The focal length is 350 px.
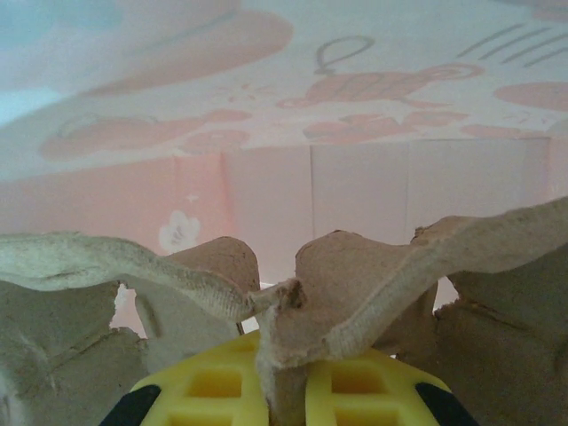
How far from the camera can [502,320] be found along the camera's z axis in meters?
0.10

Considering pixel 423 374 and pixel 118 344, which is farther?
pixel 118 344

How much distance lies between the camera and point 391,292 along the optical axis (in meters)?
0.07

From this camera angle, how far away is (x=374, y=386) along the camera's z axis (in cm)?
6.6

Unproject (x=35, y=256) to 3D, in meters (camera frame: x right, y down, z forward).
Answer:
(-0.055, 0.010, 0.078)

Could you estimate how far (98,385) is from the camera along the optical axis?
4.42 inches

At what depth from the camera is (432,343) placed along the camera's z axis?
0.348 ft

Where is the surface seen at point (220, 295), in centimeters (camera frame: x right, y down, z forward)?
(-1.2, 1.6, 7.0)

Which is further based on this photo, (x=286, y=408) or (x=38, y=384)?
(x=38, y=384)

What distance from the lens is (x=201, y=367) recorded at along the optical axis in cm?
6.9

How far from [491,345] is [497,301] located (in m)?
0.01

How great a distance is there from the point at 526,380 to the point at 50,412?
5.30 inches

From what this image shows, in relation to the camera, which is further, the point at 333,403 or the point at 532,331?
the point at 532,331

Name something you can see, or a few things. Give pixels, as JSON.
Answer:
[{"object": "grey pulp carrier", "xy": [355, 275]}]

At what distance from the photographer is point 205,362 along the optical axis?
7.1 cm

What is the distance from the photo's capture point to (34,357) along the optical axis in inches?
3.94

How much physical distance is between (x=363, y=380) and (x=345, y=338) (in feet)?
0.04

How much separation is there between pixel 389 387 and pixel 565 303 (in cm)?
5.4
